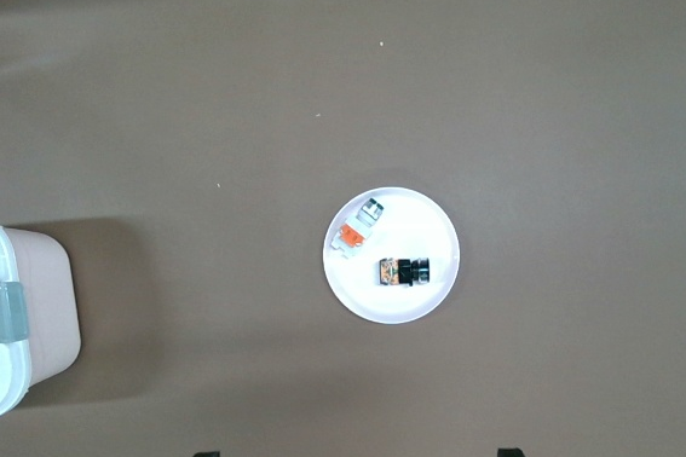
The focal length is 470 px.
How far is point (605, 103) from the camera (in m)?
0.630
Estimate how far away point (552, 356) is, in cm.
65.6
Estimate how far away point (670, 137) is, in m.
0.633
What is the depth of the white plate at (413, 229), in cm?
63.2
